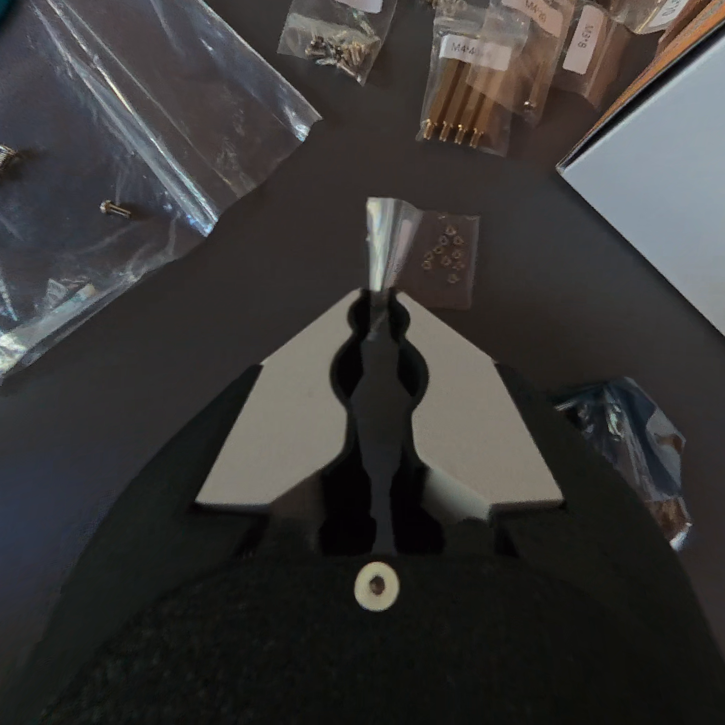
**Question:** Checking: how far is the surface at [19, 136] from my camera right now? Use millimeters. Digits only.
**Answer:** 146

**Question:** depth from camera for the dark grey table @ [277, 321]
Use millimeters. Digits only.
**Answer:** 151

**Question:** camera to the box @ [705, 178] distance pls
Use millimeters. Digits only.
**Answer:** 105

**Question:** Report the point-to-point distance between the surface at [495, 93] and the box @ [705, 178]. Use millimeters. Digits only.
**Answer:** 84

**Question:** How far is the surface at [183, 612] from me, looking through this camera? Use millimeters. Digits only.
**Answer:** 52

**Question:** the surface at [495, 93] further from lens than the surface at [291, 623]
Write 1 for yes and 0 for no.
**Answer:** 1

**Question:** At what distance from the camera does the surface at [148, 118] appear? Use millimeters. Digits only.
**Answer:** 146

